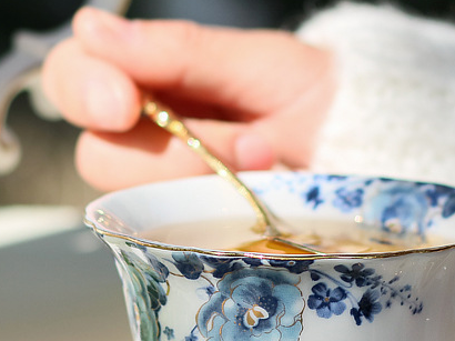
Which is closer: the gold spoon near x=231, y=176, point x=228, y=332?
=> point x=228, y=332
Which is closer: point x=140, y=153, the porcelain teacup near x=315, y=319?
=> the porcelain teacup near x=315, y=319
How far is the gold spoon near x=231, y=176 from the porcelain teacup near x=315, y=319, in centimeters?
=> 7.7cm
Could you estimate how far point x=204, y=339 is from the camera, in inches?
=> 13.8in
